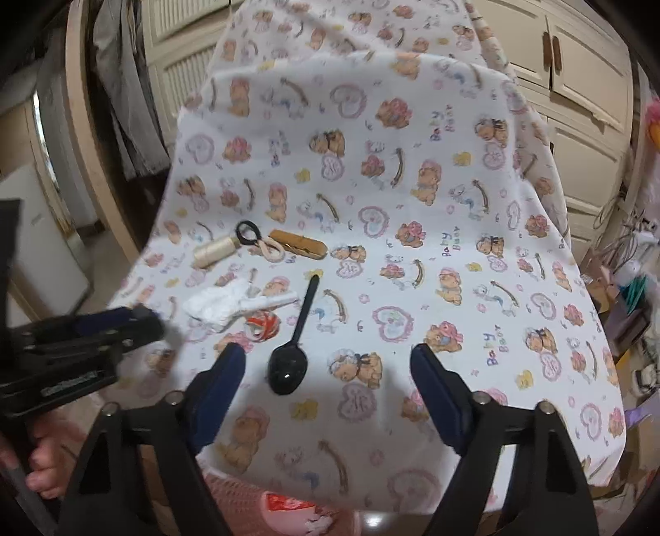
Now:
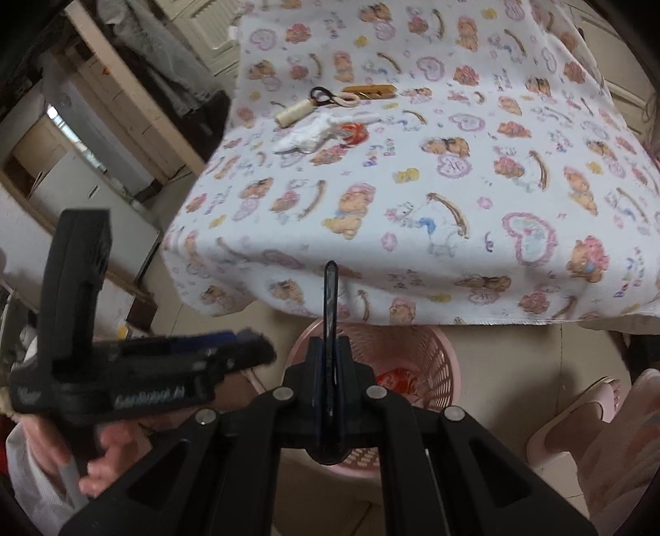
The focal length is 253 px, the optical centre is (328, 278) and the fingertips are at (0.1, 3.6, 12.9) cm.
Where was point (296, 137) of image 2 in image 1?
[204, 310]
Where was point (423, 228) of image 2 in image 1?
[307, 483]
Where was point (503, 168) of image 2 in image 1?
[412, 409]
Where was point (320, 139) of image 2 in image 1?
[228, 321]
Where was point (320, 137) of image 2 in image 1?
[228, 319]
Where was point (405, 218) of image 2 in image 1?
[292, 468]
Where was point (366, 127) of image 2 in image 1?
[279, 316]
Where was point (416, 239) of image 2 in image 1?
[299, 492]
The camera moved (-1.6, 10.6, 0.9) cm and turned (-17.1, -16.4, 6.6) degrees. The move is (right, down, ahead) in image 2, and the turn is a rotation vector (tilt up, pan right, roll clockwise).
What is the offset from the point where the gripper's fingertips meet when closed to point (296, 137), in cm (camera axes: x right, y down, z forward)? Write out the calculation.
In image 1: (204, 310)
Lens distortion: too large to triangulate
Estimated depth ≈ 21.0 cm
Right of the camera ≈ -3.0 cm
Down from the camera ≈ -13.2 cm
Offset = (right, down, depth) - fingertips = (-3.0, -13.2, 21.0) - (0.1, 3.6, 12.9) = (-3.1, -16.8, 8.1) cm
Would the fingertips close on that exact spot? no
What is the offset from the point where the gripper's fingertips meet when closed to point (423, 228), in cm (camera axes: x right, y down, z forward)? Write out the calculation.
In image 1: (307, 483)
Lens distortion: too large to triangulate
Estimated depth ≈ 12.8 cm
Right of the camera ≈ 5.1 cm
Down from the camera ≈ -2.7 cm
Offset = (right, down, depth) - fingertips = (5.1, -2.7, 12.8) - (0.1, 3.6, 12.9) = (5.0, -6.3, -0.1) cm
Would the fingertips close on that exact spot? no
